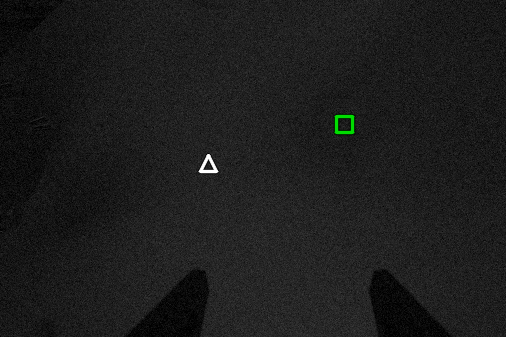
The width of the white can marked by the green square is 3.4cm.
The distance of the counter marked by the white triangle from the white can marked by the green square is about 14.6cm.
